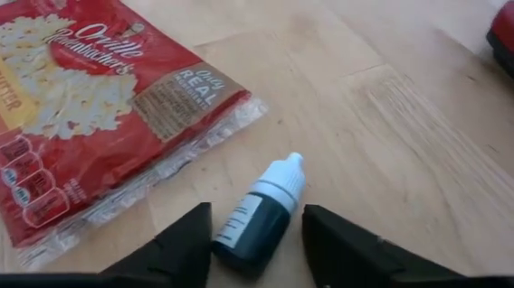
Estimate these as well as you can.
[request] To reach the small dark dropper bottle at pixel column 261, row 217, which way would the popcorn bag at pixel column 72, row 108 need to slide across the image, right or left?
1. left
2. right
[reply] 2
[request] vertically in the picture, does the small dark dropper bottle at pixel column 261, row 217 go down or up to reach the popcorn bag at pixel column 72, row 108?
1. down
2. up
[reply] 2
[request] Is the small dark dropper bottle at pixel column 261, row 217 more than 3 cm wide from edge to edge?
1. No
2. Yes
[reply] 1
